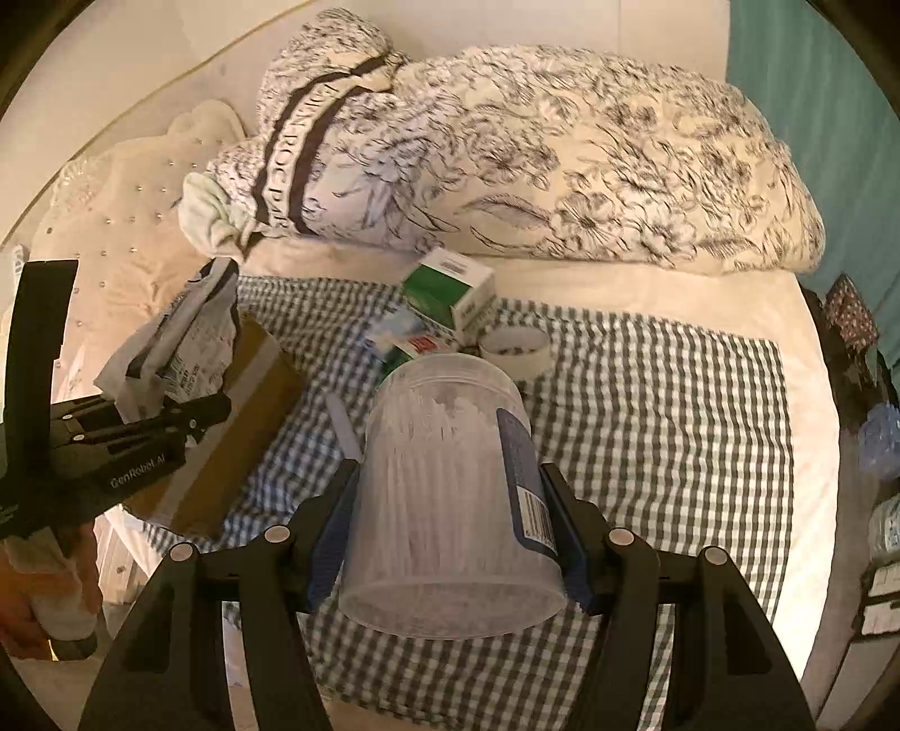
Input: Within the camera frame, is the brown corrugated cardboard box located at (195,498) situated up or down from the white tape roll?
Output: down
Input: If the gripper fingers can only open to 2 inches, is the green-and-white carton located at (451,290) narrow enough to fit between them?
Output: no
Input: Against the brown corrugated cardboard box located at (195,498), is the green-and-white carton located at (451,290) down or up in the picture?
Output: up
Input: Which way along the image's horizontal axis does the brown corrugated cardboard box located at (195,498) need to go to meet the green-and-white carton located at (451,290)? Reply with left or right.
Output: right
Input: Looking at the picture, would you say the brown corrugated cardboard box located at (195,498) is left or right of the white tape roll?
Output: left
